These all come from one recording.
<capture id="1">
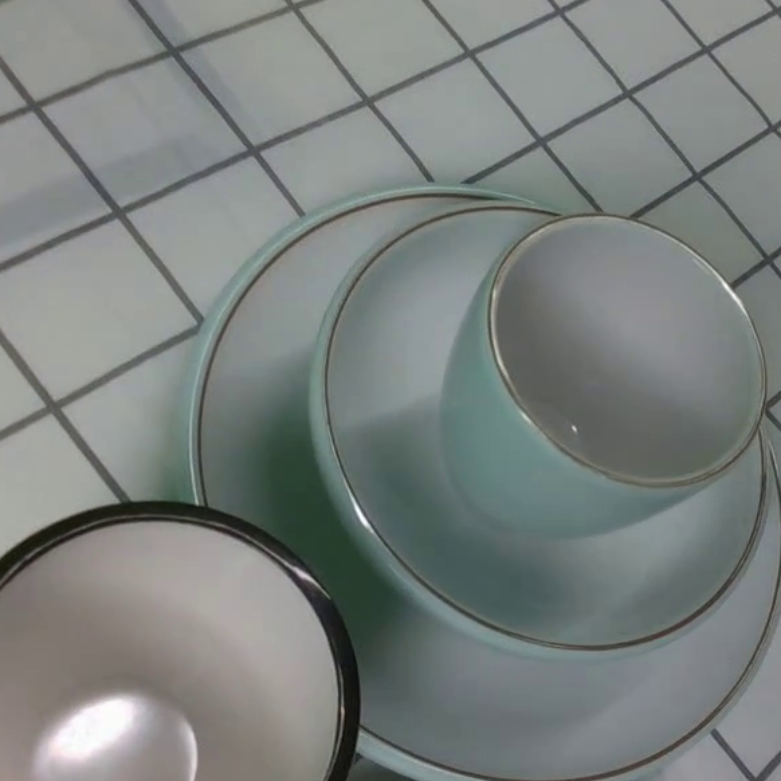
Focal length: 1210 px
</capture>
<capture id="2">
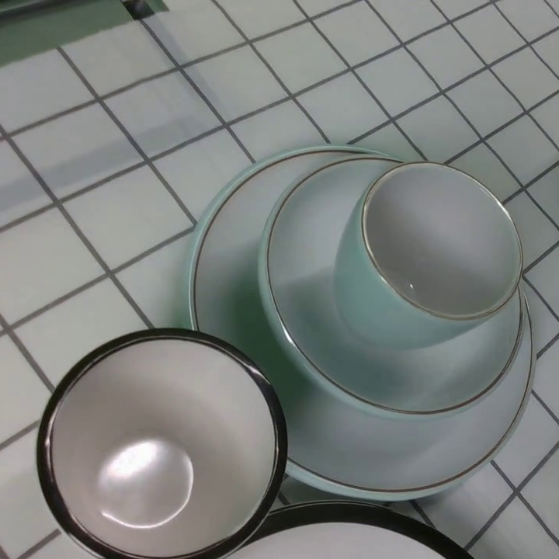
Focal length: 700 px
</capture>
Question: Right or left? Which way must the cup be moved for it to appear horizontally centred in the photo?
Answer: left

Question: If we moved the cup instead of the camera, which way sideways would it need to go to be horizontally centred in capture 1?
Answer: left

